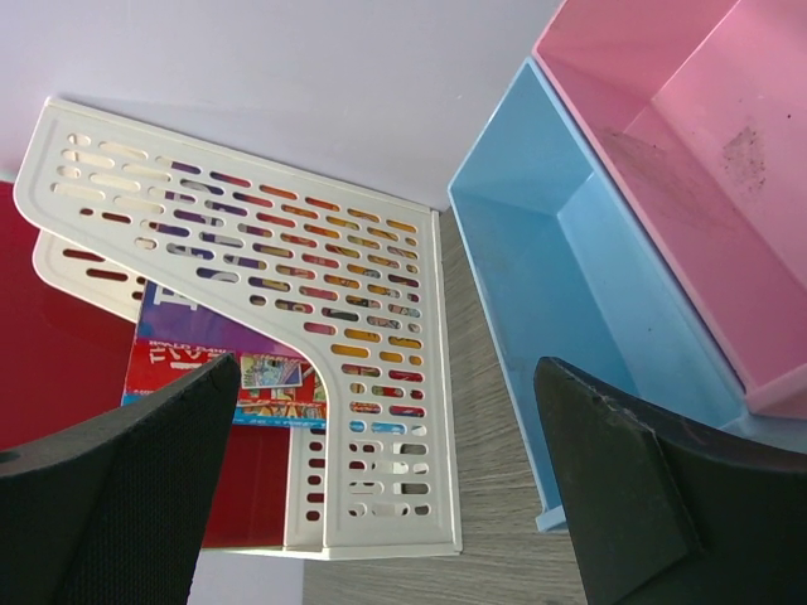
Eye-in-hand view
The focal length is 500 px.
Operator: What's the remaining forward stroke to the pink bin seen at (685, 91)? No need to be exact.
Robot: around 13 centimetres
Operator: By how much, and which way, is the pink bin off to the side of the gripper? No need to be exact.
Robot: right: 13 centimetres
